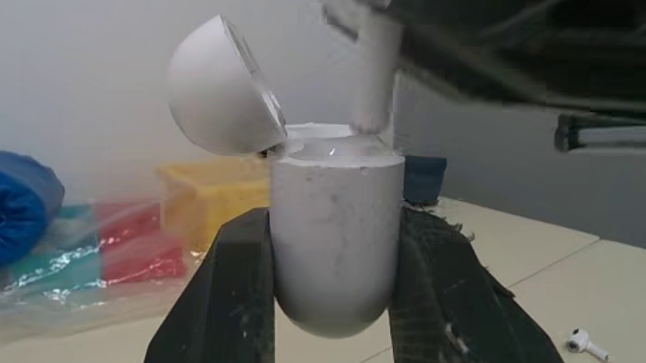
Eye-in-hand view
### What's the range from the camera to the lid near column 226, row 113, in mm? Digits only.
77

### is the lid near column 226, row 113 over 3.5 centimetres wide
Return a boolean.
False

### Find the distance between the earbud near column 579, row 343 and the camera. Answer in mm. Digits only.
382

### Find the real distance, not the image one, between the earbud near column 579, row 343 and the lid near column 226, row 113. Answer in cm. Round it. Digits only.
40

